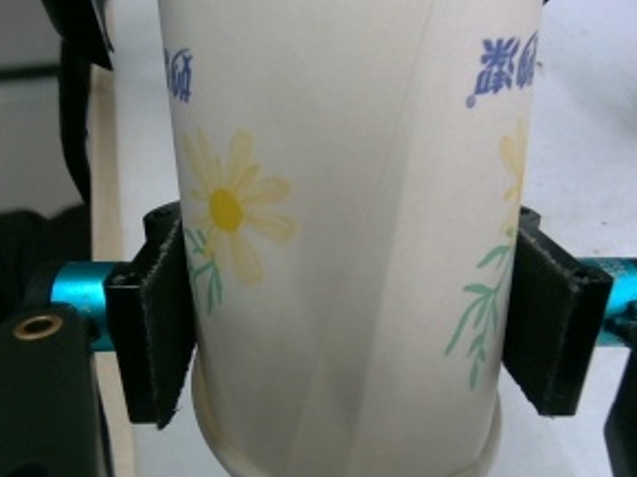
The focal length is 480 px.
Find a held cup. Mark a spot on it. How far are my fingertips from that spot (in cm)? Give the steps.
Where the fingertips would meet: at (336, 286), depth ≈ 11.2 cm
Held cup: at (343, 249), depth ≈ 6.9 cm
Forward = object depth - fingertip depth = 6.9 - 11.2 = -4.3 cm
Right of the fingertips ≈ -0.2 cm
Down from the fingertips ≈ -0.8 cm
Distance = √(forward² + right² + down²) = √((-4.3)² + (-0.2)² + (-0.8)²) = 4.4 cm
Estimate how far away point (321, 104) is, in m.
0.062
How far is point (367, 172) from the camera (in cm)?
6.5
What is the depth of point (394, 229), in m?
0.068
